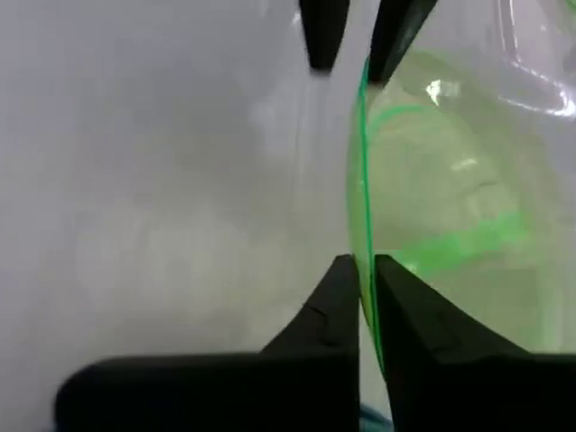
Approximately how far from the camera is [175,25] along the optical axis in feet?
0.724

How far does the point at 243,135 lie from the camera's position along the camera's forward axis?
0.214 meters

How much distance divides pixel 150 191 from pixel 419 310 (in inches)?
5.93

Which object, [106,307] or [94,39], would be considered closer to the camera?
[106,307]

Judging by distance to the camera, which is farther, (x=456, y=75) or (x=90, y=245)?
(x=456, y=75)

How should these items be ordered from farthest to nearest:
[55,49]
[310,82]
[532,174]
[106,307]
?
[532,174] > [310,82] > [55,49] > [106,307]

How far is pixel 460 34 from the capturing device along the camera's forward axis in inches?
11.87

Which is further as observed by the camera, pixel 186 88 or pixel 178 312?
pixel 186 88

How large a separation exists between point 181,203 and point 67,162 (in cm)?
5.1

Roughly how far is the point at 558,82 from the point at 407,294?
36.4 cm

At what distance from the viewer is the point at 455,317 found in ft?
0.222

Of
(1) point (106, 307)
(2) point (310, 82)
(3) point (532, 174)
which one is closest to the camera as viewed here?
(1) point (106, 307)

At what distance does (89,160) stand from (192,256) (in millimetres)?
63

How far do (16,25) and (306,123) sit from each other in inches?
5.75

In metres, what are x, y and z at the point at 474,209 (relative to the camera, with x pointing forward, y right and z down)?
(0.249, 0.124, -0.004)

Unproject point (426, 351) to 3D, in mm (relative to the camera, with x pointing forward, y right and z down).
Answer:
(59, 22, 21)

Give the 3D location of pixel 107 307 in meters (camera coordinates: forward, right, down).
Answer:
(0.169, -0.075, 0.038)

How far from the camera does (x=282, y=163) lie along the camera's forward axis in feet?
0.710

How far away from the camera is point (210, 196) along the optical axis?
198 mm

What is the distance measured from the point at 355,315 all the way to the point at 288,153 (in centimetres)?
15.8

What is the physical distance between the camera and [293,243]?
20.4 cm

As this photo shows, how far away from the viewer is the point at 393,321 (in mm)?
78

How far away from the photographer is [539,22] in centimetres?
34.9
